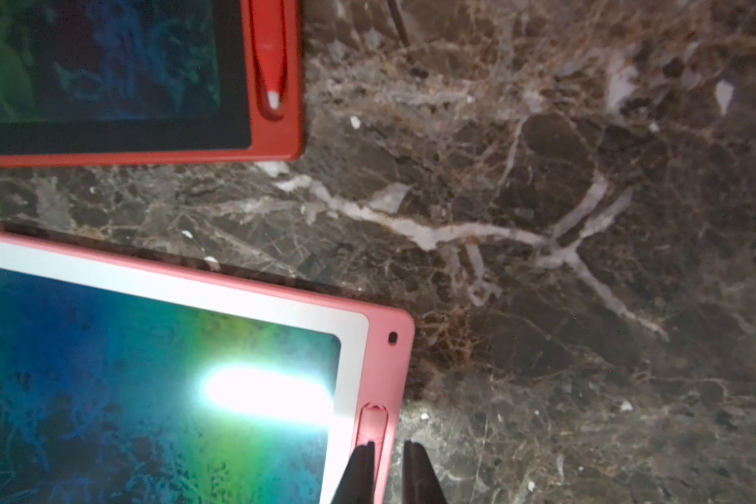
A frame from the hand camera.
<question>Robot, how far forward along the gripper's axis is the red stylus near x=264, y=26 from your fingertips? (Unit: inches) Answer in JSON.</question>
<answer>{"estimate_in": 2.0}</answer>
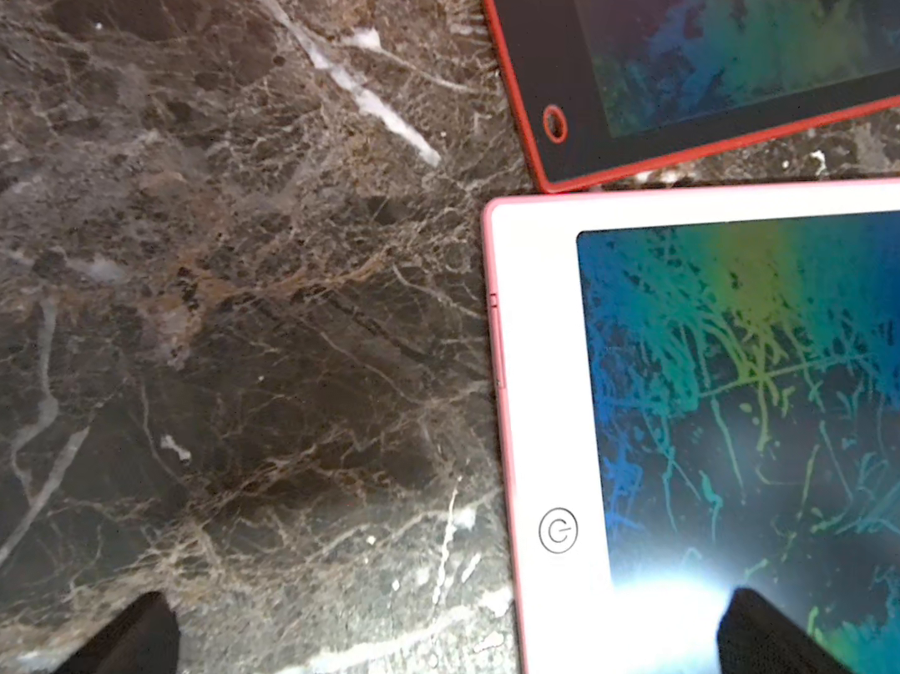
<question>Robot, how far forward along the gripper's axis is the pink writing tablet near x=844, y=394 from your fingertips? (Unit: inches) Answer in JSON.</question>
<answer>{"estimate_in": 3.6}</answer>
